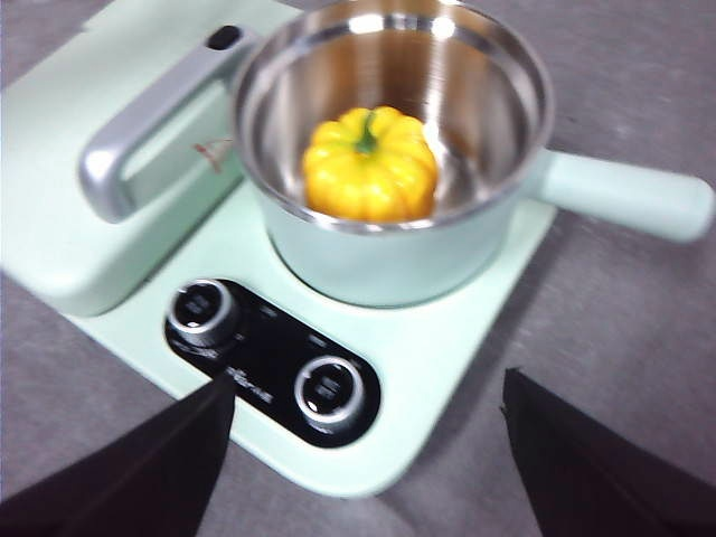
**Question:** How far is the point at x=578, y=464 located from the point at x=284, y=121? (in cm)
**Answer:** Best guess: 24.9 cm.

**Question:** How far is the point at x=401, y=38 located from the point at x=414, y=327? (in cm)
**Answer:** Best guess: 16.6 cm.

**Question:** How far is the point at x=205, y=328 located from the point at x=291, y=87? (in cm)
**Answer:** Best guess: 14.2 cm.

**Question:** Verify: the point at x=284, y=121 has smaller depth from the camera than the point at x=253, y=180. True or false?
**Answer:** false

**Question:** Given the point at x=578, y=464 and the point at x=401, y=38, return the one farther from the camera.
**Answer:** It would be the point at x=401, y=38.

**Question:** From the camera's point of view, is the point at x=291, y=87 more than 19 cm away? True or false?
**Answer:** true

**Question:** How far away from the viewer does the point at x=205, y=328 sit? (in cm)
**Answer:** Maybe 26.4 cm.

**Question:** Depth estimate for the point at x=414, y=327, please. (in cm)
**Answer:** That's 28.0 cm.

